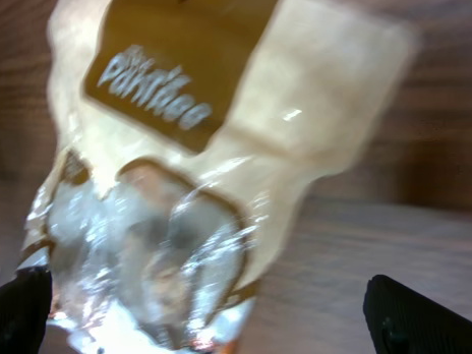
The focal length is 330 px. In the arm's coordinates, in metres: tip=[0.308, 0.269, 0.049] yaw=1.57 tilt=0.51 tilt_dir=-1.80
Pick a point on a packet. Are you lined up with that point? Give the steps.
Packet: at (211, 167)
Going straight down, the gripper lands at: (269, 219)
Error right in the image ≈ -0.025 m
Error up in the image ≈ 0.020 m
Image right, in the arm's axes = (cos(yaw), sin(yaw)) = (cos(1.57), sin(1.57)) = (0.001, 1.000)
Image up, in the arm's axes = (-sin(yaw), cos(yaw)) = (-1.000, 0.001)
Move = error right × image right + error up × image up = -0.025 × (0.001, 1.000) + 0.020 × (-1.000, 0.001) = (-0.020, -0.025) m
Target = tip + move = (0.308, 0.269) + (-0.020, -0.025) = (0.288, 0.244) m
Distance to move = √((-0.020)² + (-0.025)²) = 0.032 m
Lined up (within 0.02 m)? 0.032 ≥ 0.02, so no
